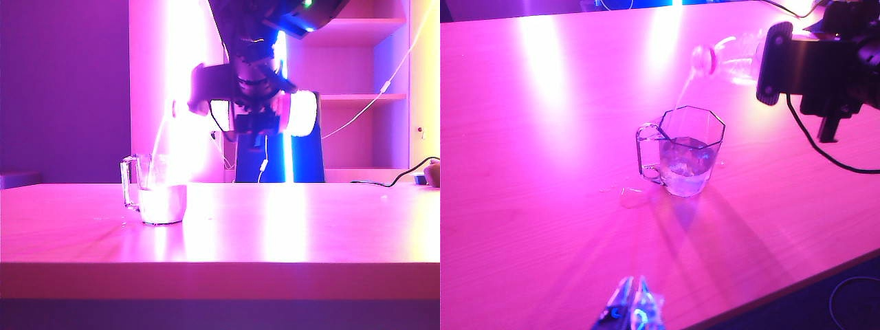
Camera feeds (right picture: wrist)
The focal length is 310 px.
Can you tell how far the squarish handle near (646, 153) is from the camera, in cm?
Around 48.5 cm

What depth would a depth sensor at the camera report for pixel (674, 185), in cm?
Around 41.2 cm

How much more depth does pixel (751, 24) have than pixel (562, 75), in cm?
Around 23.7 cm

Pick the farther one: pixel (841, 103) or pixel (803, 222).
Pixel (803, 222)

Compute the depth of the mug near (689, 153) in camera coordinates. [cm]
Around 35.7 cm

